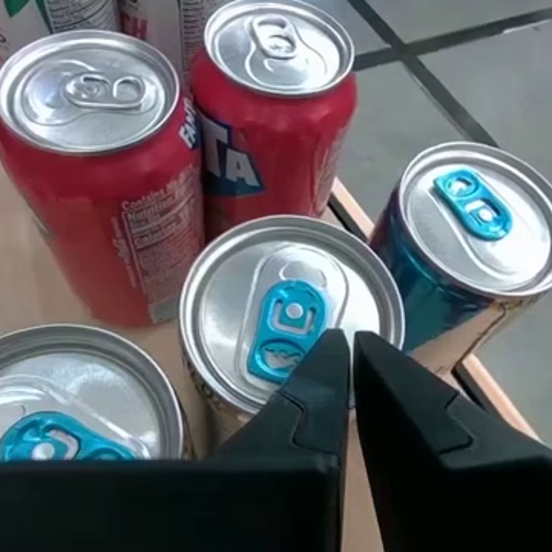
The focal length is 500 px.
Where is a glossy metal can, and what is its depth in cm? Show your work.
Position in the image: (474, 232)
Opposite edges: (403, 175), (515, 313)
Size in the image = √((515 − 403)² + (313 − 175)²) = 178 px
True size ≈ 4.8 cm
Distance = focal length × true size / size in the image = 500 × 4.8 / 178 = 13.5 cm
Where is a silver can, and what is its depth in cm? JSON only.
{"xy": [59, 393], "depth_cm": 9.8}
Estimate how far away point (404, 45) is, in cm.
182.4
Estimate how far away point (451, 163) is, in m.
0.145
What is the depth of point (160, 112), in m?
0.155
